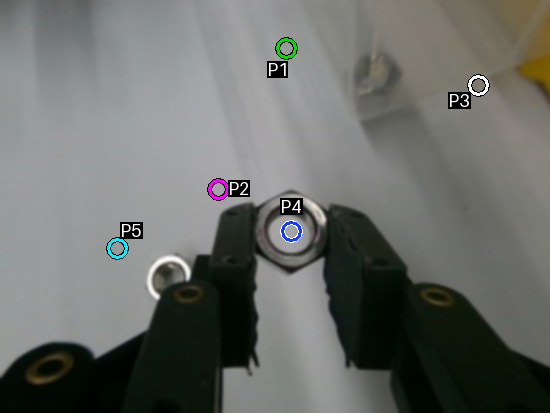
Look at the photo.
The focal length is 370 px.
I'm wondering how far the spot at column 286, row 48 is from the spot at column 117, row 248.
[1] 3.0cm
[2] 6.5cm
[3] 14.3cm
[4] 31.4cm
3
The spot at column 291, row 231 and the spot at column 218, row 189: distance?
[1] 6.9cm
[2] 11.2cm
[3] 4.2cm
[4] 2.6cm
3
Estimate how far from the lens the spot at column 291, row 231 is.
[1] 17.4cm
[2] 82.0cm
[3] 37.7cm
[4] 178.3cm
1
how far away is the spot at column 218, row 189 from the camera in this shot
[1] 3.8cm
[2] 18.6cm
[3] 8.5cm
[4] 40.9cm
2
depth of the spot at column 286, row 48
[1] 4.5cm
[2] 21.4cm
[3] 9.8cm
2
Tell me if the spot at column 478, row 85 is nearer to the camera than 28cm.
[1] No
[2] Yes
2
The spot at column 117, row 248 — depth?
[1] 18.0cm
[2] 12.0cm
1
